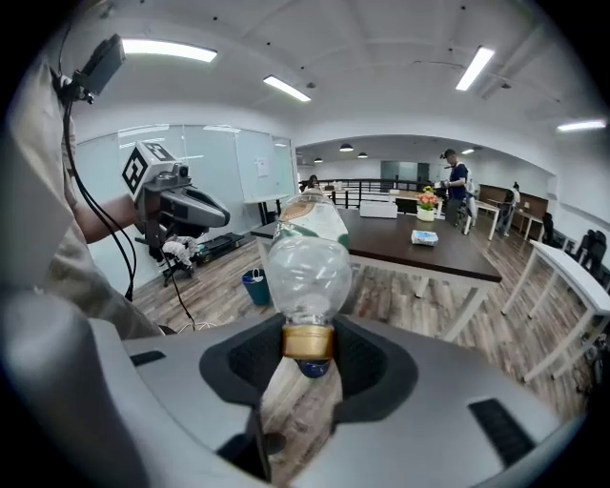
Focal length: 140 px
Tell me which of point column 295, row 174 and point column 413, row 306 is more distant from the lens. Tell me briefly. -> Point column 295, row 174, it's more distant.
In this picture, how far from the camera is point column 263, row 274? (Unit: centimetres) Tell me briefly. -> Roughly 134.5 cm.
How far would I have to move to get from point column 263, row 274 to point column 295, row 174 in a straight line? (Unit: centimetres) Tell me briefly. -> Approximately 417.2 cm.
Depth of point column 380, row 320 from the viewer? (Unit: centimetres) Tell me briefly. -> Close to 102.1 cm.
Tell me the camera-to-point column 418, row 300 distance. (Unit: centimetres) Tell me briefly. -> Approximately 112.7 cm.
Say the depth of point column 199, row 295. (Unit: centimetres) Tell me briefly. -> Roughly 141.0 cm.
